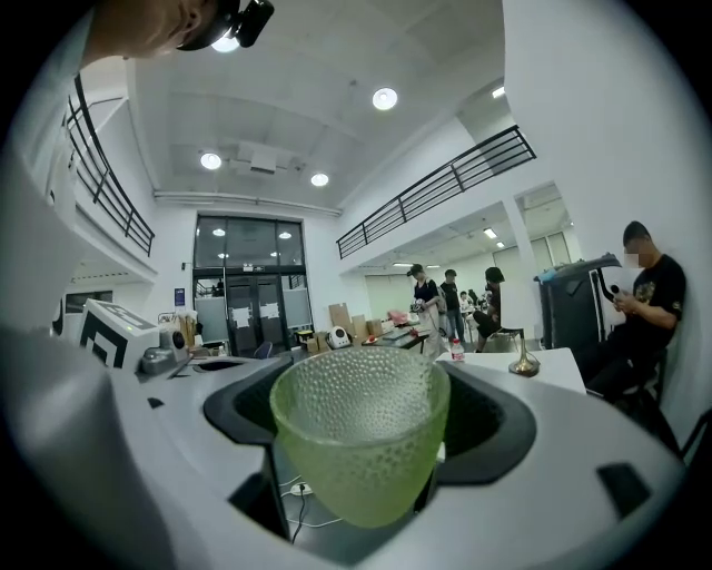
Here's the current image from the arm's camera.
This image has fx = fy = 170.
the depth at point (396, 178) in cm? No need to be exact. Approximately 398 cm.
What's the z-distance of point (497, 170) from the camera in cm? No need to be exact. Its depth is about 215 cm.
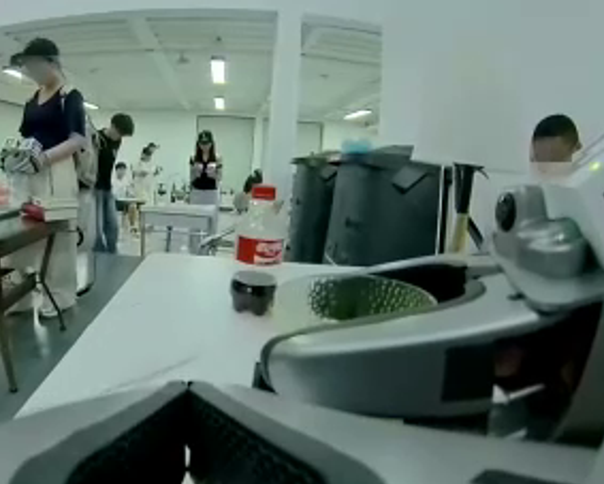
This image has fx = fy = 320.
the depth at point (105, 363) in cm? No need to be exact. Approximately 25 cm.
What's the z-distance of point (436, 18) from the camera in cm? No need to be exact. Its depth is about 194 cm.
